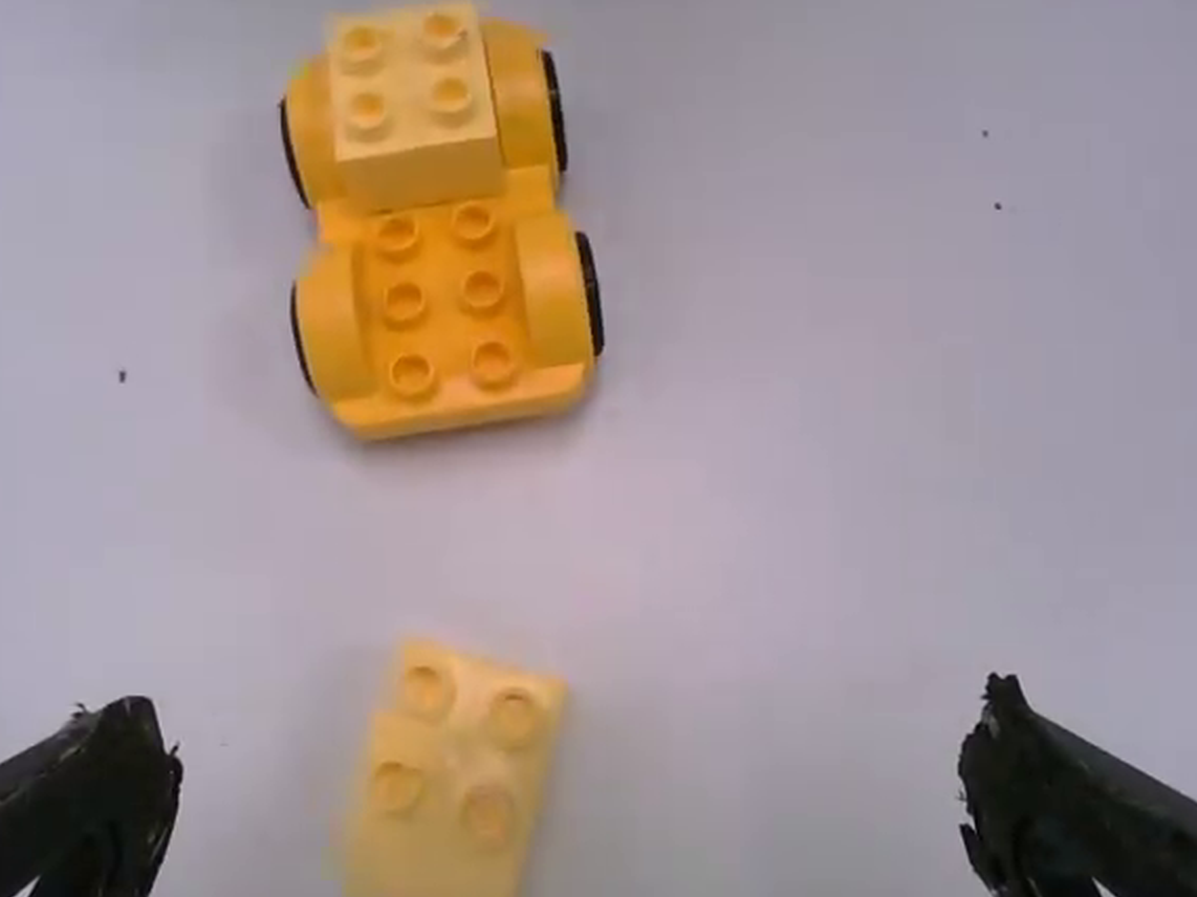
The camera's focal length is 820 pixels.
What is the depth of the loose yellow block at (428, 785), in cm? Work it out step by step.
Physical size ≈ 3.2 cm
Endpoints: (358, 767), (538, 815)
Size in pixels = √((538 - 358)² + (815 - 767)²) = 186 px
Depth = focal length · physical size / size in pixels = 820 · 3.2 / 186 = 14.1 cm
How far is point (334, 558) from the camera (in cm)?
17.2
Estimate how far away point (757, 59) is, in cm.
20.6
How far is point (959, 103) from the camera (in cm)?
20.0
